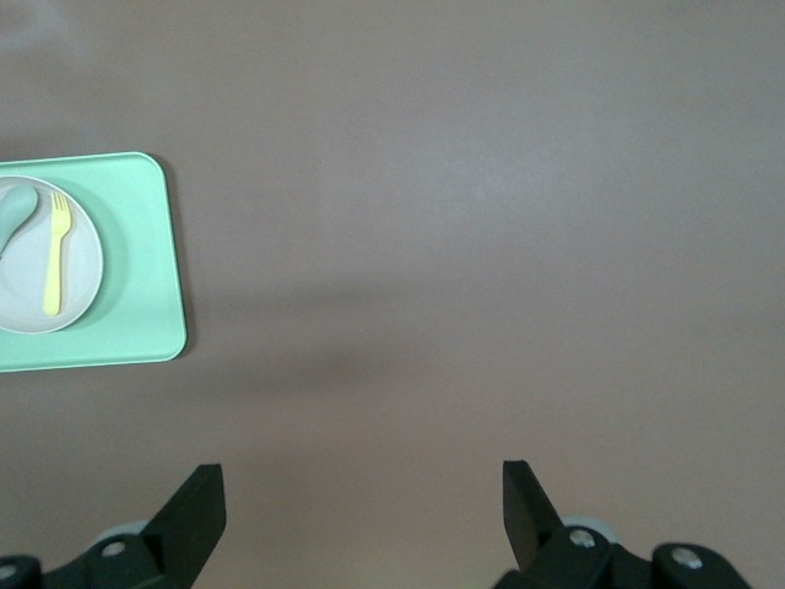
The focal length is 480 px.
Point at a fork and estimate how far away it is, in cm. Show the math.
Location: (61, 211)
Opposite edges: (53, 314), (63, 195)
Apparent size = √((63 − 53)² + (314 − 195)²) = 119 px
True size ≈ 15.6 cm
Depth = focal length × true size ÷ apparent size = 480 × 15.6 ÷ 119 = 62.9 cm
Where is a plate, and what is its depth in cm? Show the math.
Location: (26, 257)
Opposite edges: (51, 184), (51, 331)
Apparent size = 331 − 184 = 147 px
True size ≈ 18.8 cm
Depth = focal length × true size ÷ apparent size = 480 × 18.8 ÷ 147 = 61.4 cm
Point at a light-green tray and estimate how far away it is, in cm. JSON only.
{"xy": [131, 324], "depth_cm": 61.7}
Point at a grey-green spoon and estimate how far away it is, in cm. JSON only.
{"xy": [17, 207], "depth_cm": 57.4}
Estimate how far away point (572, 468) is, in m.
0.641
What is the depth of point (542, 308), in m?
0.609
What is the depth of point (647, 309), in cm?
60.6
